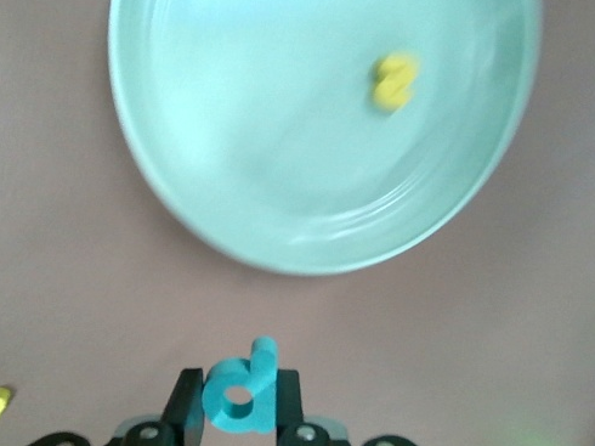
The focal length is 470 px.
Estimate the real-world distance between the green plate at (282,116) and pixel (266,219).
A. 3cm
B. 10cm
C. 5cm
C. 5cm

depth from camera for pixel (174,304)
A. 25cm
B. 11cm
A. 25cm

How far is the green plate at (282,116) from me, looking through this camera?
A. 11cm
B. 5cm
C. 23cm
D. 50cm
C. 23cm

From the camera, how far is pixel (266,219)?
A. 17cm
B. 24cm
B. 24cm

